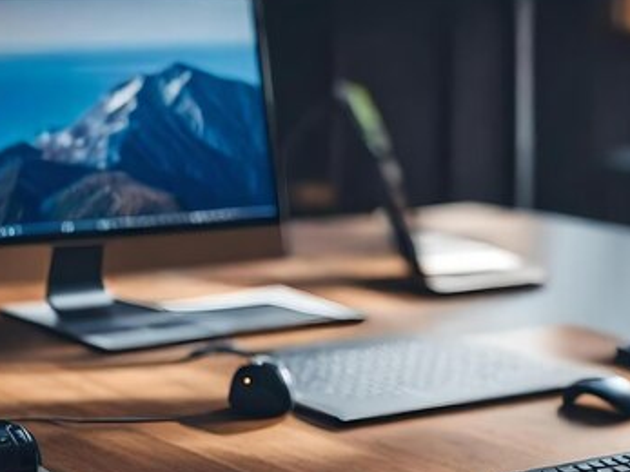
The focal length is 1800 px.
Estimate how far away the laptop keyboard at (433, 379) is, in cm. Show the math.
Edges: (293, 401), (595, 371)
True span: about 37.0 cm
Apparent span = sqrt((595 - 293)^2 + (401 - 371)^2) = 303 px
Depth = focal length * true span / apparent span = 1800 * 37.0 / 303 = 219.8 cm
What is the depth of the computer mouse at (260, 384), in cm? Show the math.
Edges: (227, 393), (293, 393)
True span: about 7.4 cm
Apparent span = 293 - 227 = 66 px
Depth = focal length * true span / apparent span = 1800 * 7.4 / 66 = 201.8 cm
